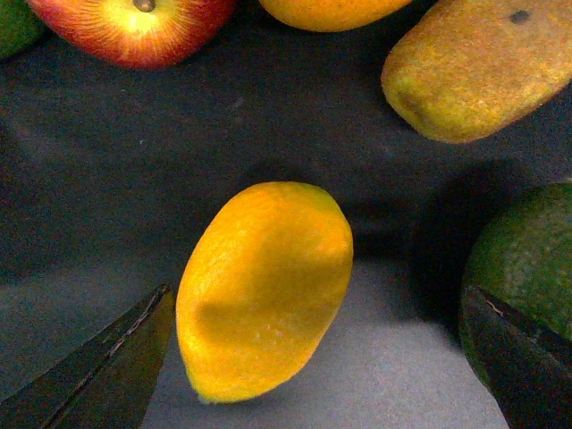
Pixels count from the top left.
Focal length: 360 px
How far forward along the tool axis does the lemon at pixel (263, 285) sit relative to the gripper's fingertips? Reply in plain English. Ignoring sideways offset, the lemon at pixel (263, 285) is ahead of the fingertips along the tool axis by 0.3 in.
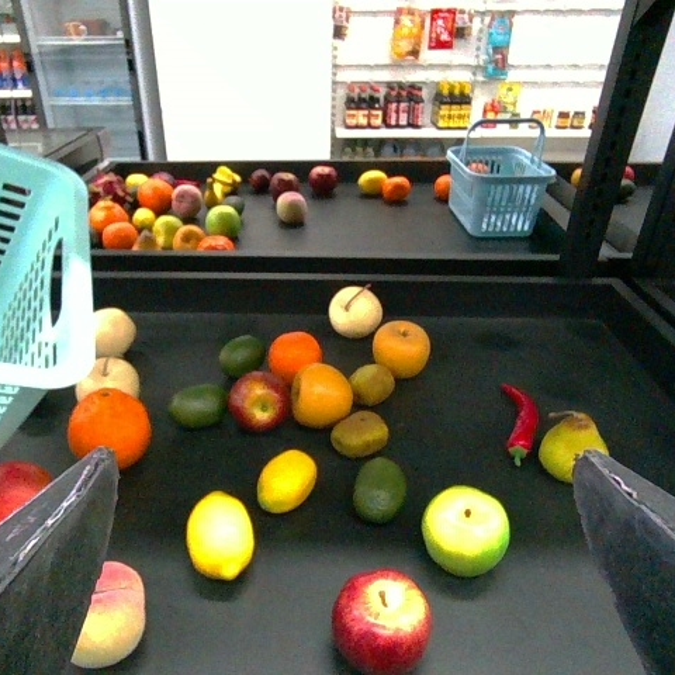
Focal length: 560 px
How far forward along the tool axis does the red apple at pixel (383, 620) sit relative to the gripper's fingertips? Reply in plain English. Ignoring sideways offset, the red apple at pixel (383, 620) is ahead of the fingertips along the tool axis by 8.0 in.
